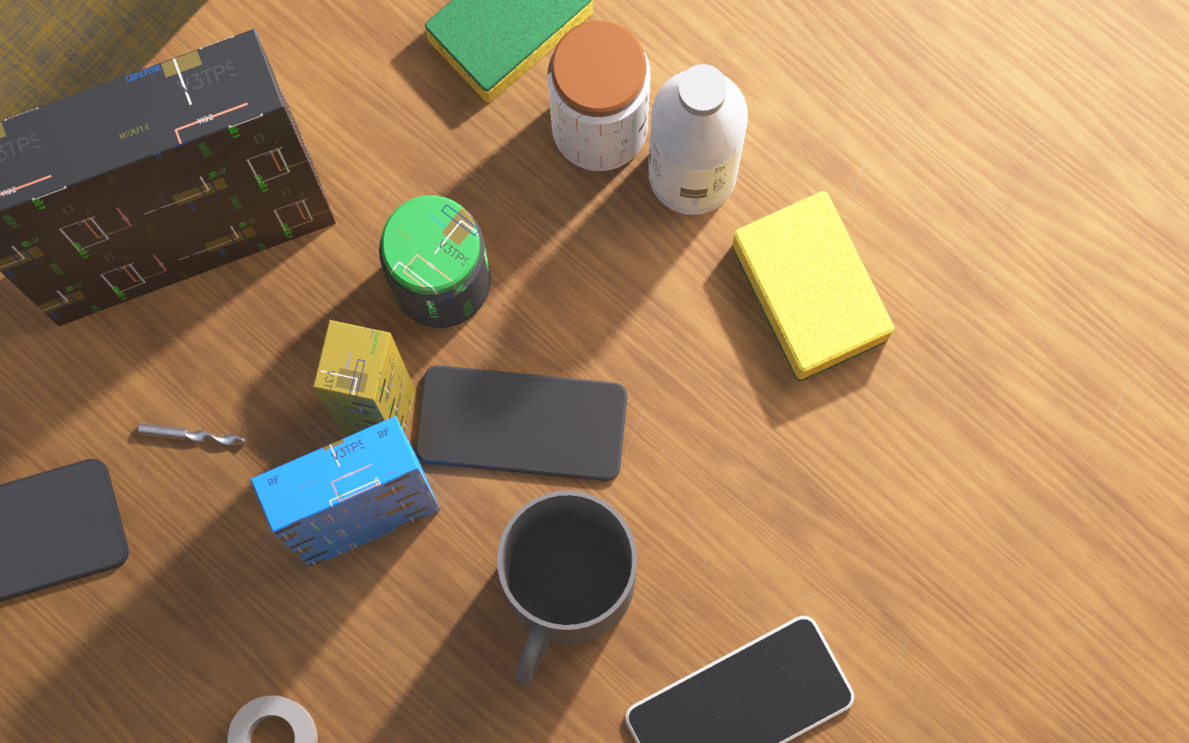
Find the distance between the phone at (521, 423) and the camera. 1.66 m.
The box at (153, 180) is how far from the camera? 1.46 m.
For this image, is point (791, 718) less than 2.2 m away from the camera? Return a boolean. True
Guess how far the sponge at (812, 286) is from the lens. 1.64 m.
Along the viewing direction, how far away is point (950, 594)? 1.64 m.
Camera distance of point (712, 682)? 1.62 m.
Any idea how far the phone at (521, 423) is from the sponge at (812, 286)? 0.22 m.
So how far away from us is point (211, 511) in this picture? 1.66 m.
